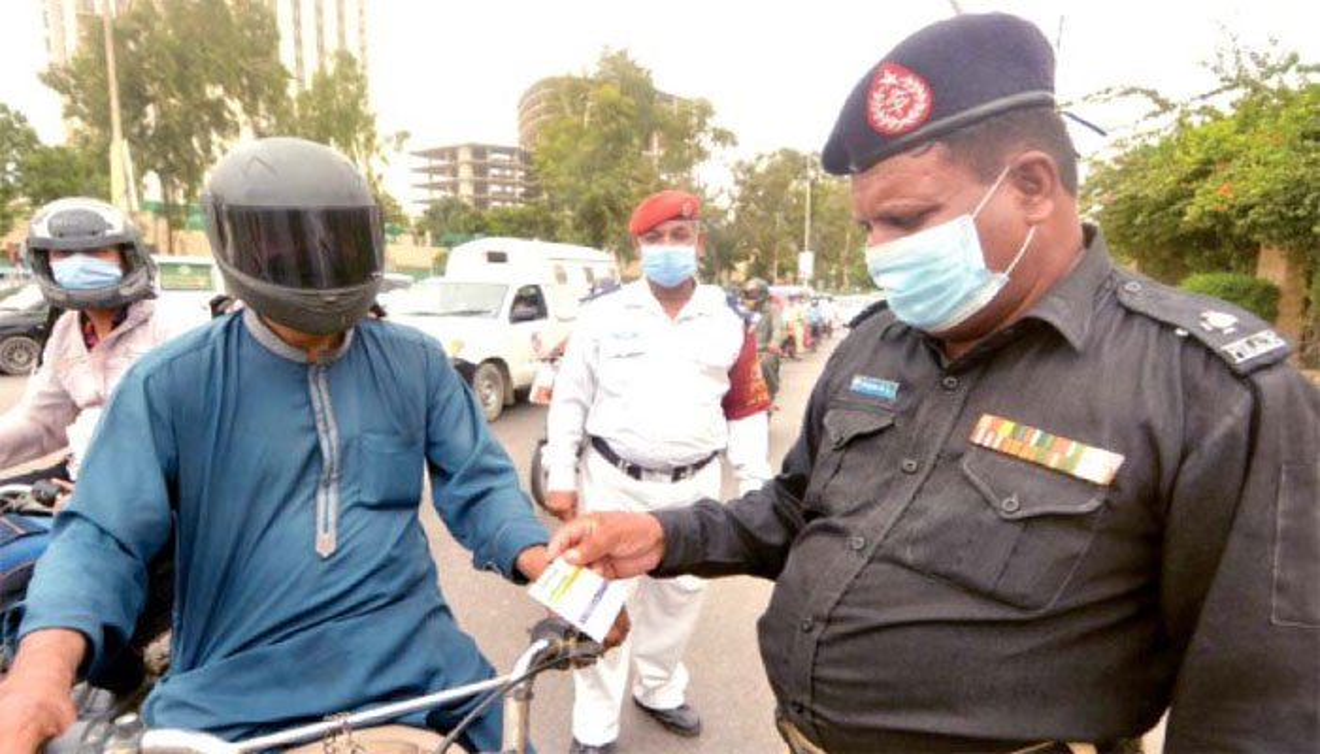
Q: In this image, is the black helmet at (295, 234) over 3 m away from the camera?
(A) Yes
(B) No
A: B
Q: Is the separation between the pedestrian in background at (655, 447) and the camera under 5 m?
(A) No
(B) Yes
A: B
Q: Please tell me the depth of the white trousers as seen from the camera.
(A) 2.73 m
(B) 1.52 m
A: A
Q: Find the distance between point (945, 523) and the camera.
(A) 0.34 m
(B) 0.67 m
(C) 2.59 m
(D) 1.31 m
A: D
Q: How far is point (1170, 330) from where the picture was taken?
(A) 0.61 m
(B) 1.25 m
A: B
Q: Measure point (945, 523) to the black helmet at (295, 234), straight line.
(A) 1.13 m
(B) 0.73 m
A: A
